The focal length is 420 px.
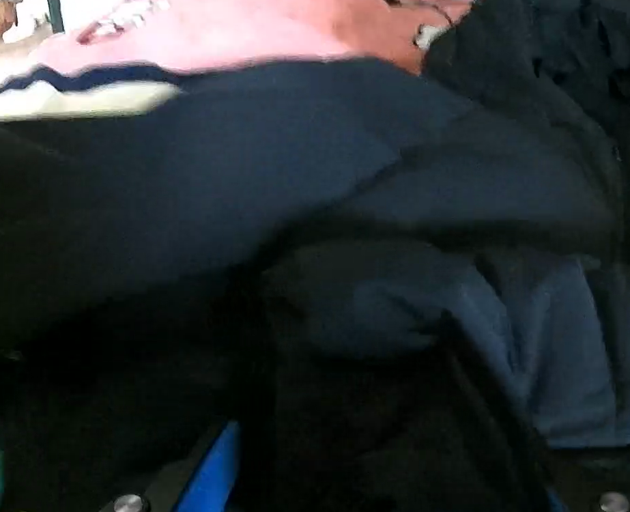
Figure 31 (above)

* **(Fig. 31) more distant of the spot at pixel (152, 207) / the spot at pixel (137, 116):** the spot at pixel (137, 116)
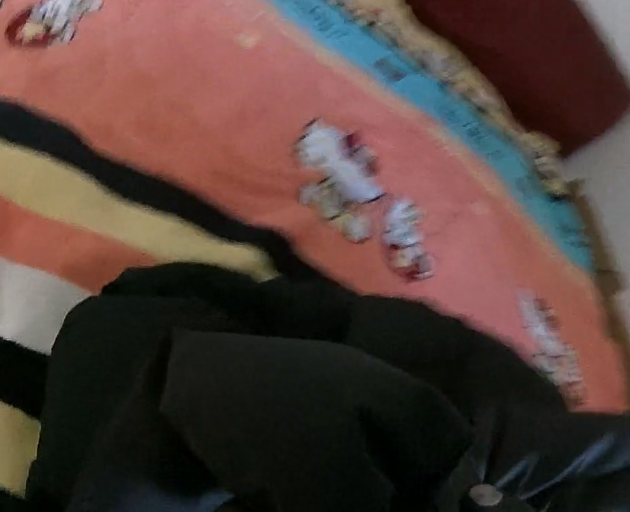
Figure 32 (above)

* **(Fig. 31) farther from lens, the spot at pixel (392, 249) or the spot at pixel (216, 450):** the spot at pixel (392, 249)
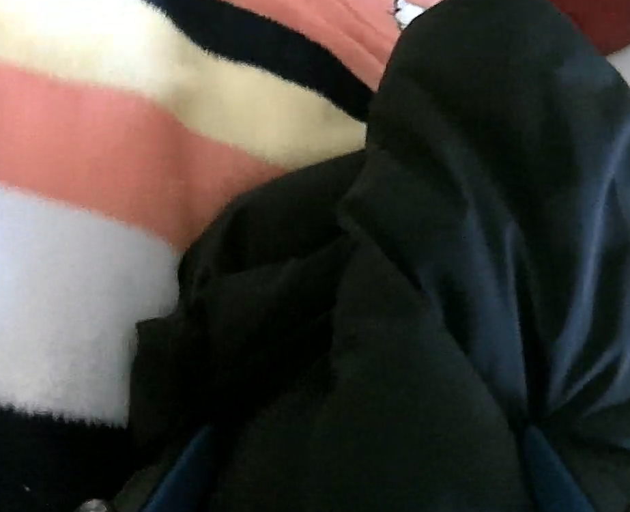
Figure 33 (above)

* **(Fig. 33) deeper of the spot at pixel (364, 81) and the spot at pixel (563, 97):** the spot at pixel (364, 81)
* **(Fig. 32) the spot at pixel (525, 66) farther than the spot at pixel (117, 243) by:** 0.954 m
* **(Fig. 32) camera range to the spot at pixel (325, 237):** 0.455 m
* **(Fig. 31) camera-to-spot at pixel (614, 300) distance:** 0.119 m
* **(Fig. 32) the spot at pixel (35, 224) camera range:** 0.242 m
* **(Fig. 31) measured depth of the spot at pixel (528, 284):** 0.115 m
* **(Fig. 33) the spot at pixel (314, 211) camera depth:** 0.119 m
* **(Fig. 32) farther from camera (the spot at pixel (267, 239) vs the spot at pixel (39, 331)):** the spot at pixel (267, 239)
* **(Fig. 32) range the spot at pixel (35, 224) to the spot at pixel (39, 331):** 0.075 m
